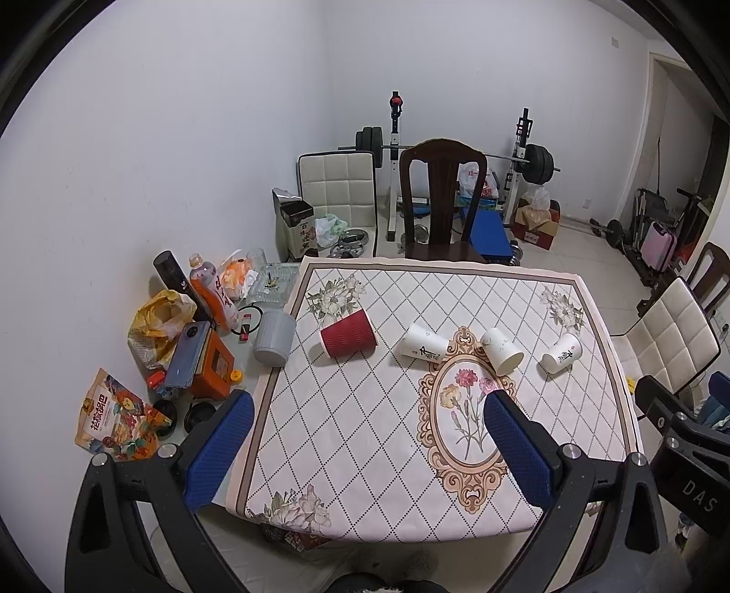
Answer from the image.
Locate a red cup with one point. (x=348, y=334)
